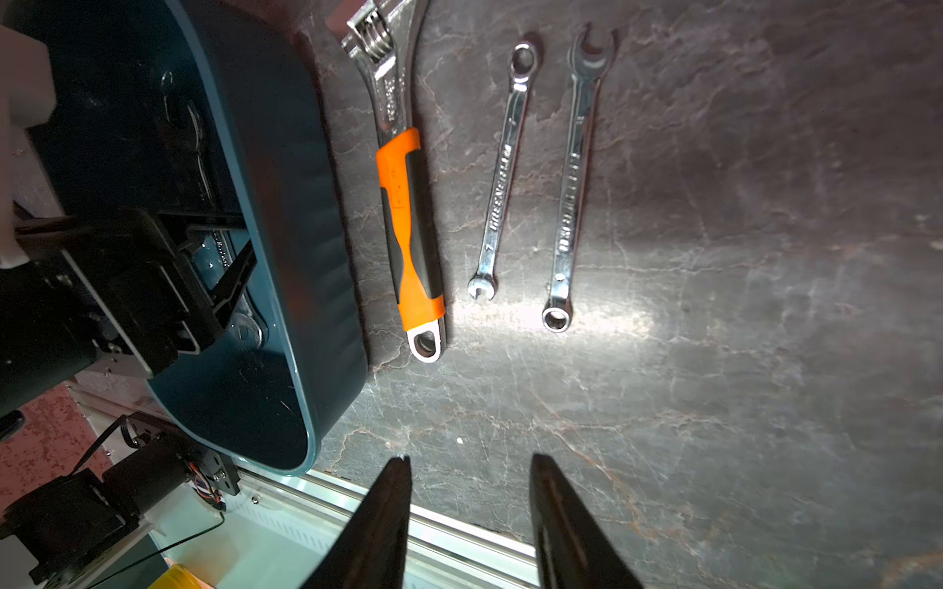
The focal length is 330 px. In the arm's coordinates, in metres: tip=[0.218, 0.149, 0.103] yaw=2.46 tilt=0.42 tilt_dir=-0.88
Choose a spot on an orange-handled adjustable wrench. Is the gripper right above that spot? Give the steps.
Orange-handled adjustable wrench: at (407, 229)
Going straight down, the gripper lands at: (540, 326)
Error right in the picture: about -0.069 m
Error up in the picture: about 0.046 m
Picture right, in the arm's axes = (cos(yaw), sin(yaw)) = (cos(2.46), sin(2.46)) = (-0.777, 0.630)
Picture up, in the arm's axes = (-sin(yaw), cos(yaw)) = (-0.630, -0.777)
Move = error right * picture right + error up * picture up = -0.069 * (-0.777, 0.630) + 0.046 * (-0.630, -0.777) = (0.025, -0.079) m
New position = tip + move = (0.218, 0.149) + (0.025, -0.079) = (0.243, 0.070) m
Distance to move = sqrt(0.025^2 + (-0.079)^2) = 0.083 m
Lined up (within 0.02 m)? 0.083 >= 0.02, so no
